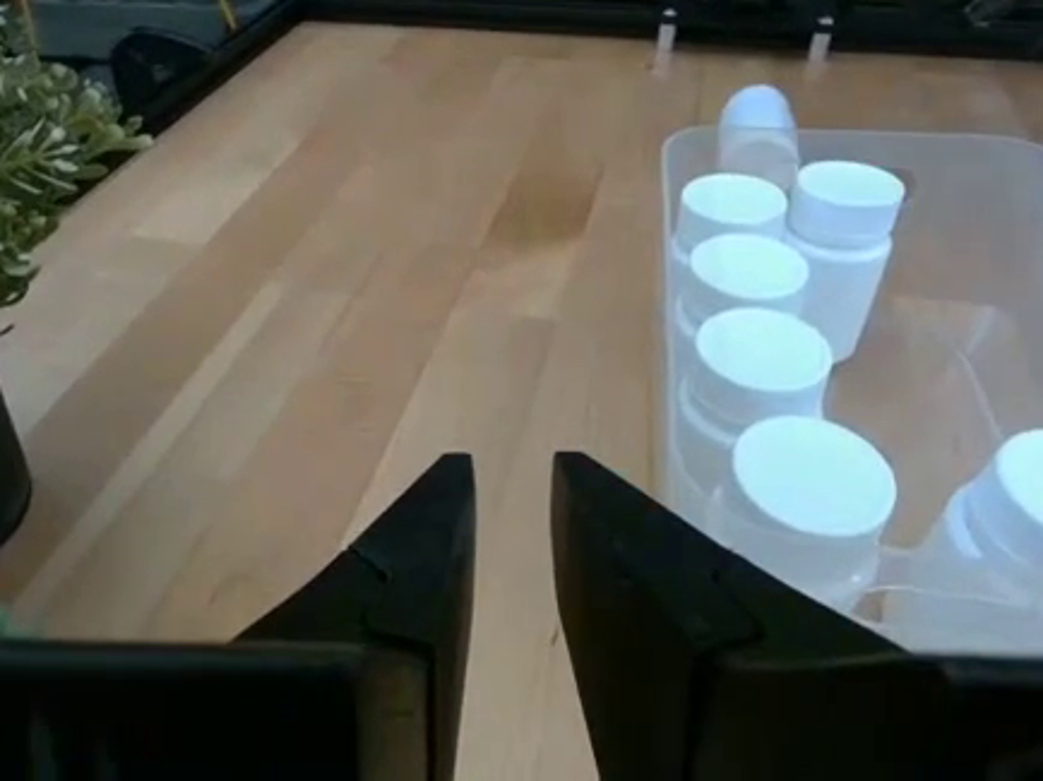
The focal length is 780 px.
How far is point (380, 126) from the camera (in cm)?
50.9
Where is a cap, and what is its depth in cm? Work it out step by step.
Pixel: (849, 193)
Endpoints: (794, 203), (902, 203)
Size in pixels = 902 - 794 = 108 px
Real size ~ 3.6 cm
Distance = focal length * real size / size in pixels = 780 * 3.6 / 108 = 26.0 cm
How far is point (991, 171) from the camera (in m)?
0.426
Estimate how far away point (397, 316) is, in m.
0.355
